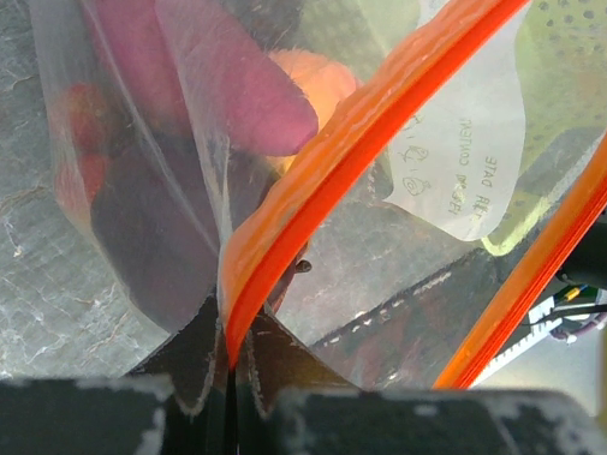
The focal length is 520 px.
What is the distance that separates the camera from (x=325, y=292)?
414 mm

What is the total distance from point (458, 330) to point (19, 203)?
15.33 inches

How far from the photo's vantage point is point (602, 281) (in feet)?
1.665

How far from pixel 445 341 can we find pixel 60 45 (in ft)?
1.312

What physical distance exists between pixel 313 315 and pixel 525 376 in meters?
0.286

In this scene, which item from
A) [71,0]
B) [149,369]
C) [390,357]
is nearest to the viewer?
[149,369]

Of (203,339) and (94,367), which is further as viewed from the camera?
(94,367)

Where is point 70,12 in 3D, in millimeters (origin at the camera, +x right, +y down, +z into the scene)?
(-132, -122, 278)

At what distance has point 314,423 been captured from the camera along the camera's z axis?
0.107 ft

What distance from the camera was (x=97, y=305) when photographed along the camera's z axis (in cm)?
32.1

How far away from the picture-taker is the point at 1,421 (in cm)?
3.0

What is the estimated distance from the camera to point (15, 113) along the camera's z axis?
0.901 ft

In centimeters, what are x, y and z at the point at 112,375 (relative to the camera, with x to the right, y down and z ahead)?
(-12.8, 9.9, 33.5)

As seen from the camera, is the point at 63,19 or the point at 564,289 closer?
the point at 63,19

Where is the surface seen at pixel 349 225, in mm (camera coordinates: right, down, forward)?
(34, -2, 413)

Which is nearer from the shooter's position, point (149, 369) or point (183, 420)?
point (183, 420)

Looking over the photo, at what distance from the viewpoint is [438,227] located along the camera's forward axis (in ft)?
1.514

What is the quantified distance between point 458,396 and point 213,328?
73mm

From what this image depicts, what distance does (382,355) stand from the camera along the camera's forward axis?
0.457 meters

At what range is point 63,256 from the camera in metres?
0.304

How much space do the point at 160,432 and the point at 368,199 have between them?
1.279 ft

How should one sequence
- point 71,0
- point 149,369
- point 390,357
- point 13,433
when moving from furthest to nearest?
1. point 390,357
2. point 71,0
3. point 149,369
4. point 13,433

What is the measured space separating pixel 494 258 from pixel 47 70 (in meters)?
0.413
